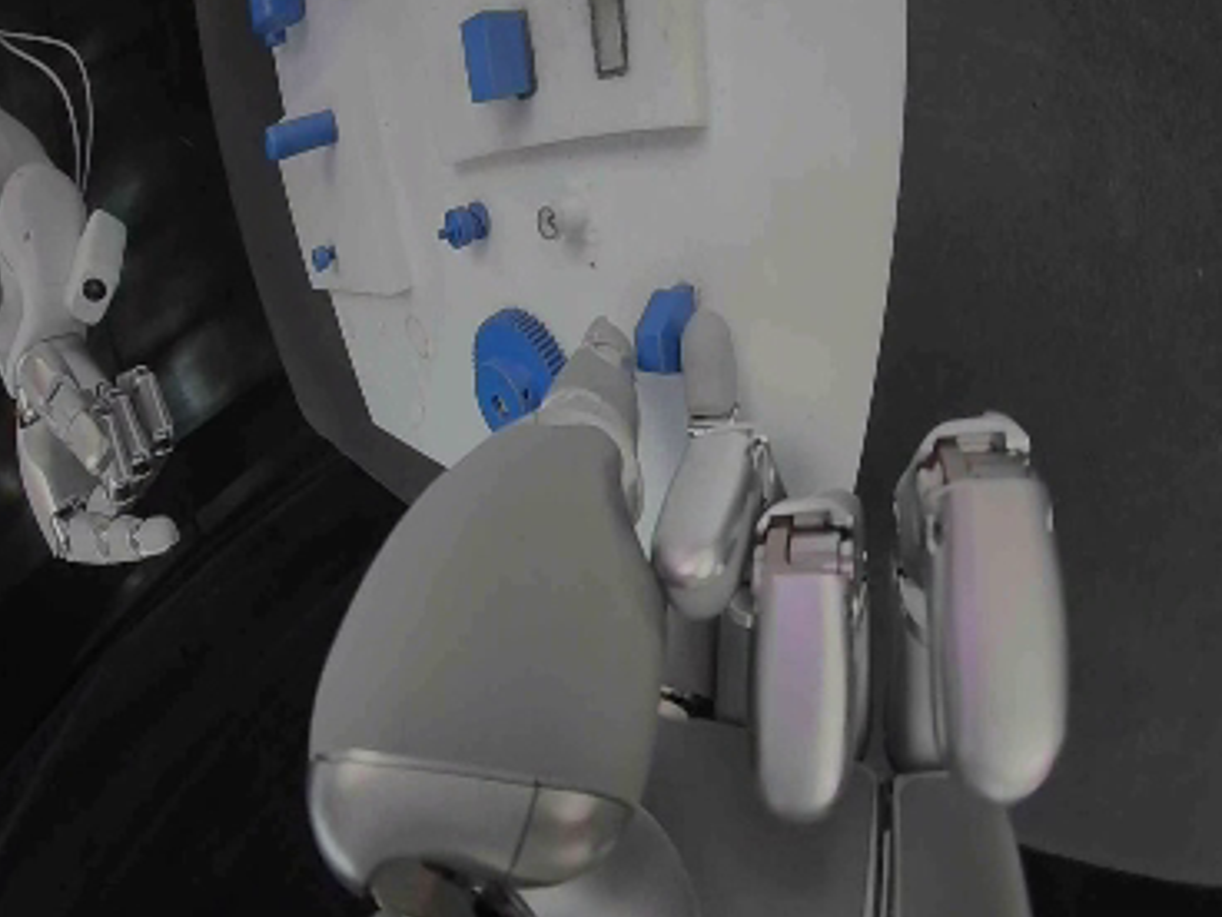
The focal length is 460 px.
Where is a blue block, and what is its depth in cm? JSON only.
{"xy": [496, 38], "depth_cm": 11.0}
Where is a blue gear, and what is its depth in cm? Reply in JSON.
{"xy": [516, 360], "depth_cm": 18.6}
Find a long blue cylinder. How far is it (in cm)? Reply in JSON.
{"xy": [307, 134], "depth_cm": 17.4}
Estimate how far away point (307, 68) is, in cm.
20.1
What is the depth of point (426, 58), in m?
0.143
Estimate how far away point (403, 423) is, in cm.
32.2
